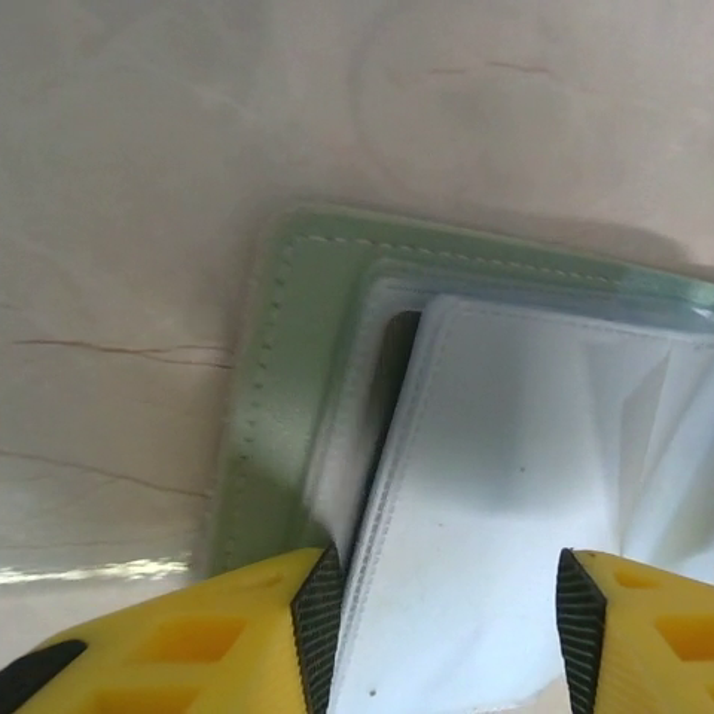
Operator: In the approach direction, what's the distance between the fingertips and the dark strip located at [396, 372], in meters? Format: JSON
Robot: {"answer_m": 0.012}
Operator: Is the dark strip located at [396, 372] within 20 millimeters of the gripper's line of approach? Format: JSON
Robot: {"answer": false}
